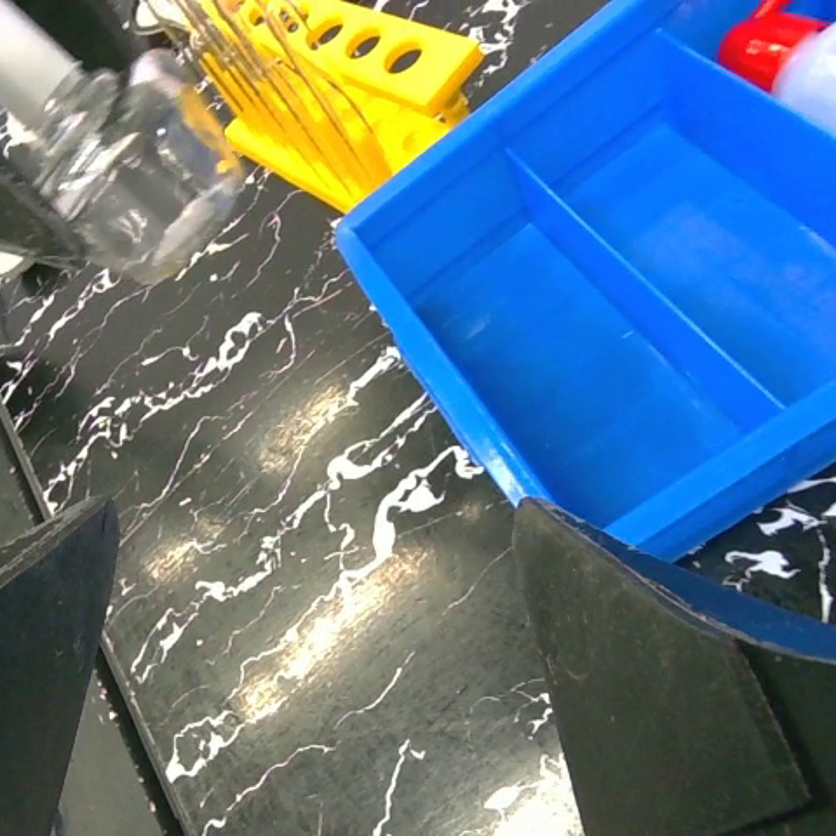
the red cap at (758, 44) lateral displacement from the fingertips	right by 7.8 inches
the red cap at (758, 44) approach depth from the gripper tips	9.6 inches
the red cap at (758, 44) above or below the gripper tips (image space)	above
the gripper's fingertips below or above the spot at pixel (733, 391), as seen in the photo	below
